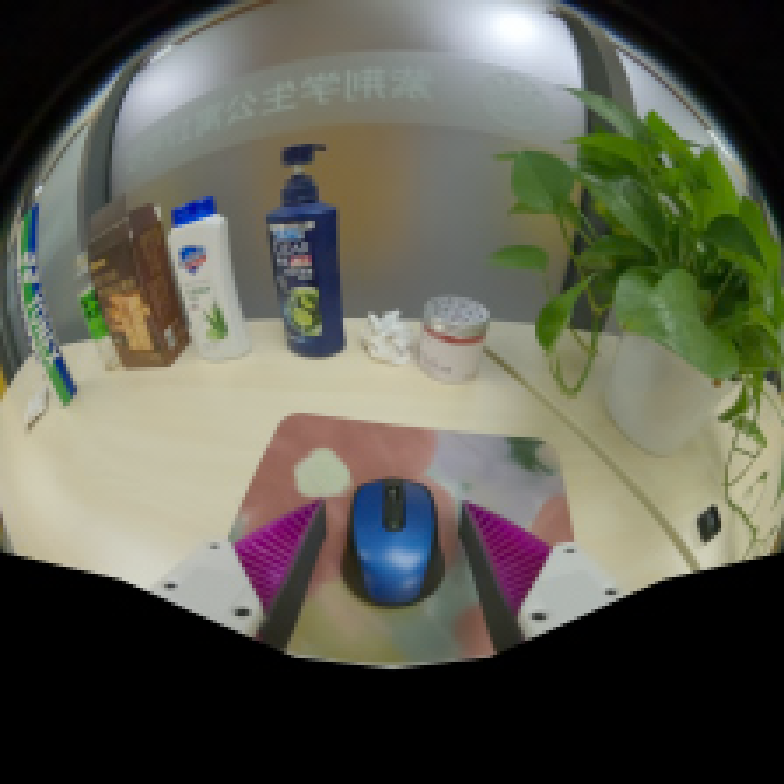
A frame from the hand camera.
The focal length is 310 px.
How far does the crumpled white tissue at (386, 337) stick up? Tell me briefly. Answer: It stands 3.6 centimetres high.
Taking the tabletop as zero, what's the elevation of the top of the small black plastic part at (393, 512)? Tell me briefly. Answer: It reaches 4.0 centimetres.
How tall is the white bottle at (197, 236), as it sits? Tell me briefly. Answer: Its top is 19.1 centimetres up.
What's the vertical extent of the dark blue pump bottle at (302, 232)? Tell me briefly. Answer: Its top is 20.0 centimetres up.
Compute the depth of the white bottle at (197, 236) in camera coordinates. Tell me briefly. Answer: Approximately 24.0 centimetres.
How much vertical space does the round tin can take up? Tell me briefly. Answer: It's 7.0 centimetres tall.
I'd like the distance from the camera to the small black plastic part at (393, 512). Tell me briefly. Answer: 17.2 centimetres or so.
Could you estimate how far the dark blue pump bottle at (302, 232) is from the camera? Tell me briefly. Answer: The depth is 25.0 centimetres.
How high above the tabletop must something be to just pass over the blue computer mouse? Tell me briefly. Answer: Its top is 4.0 centimetres up.
